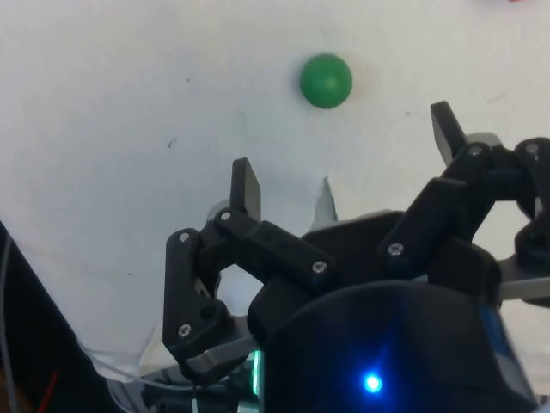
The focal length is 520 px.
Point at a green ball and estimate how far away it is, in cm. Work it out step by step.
Pixel: (325, 77)
Endpoints: (326, 54), (326, 107)
Span in pixels = 107 - 54 = 53 px
Physical span ≈ 4.2 cm
Distance = focal length * physical span / span in pixels = 520 * 4.2 / 53 = 41.2 cm
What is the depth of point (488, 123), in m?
0.475
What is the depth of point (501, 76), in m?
0.445
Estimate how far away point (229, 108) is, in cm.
48.2
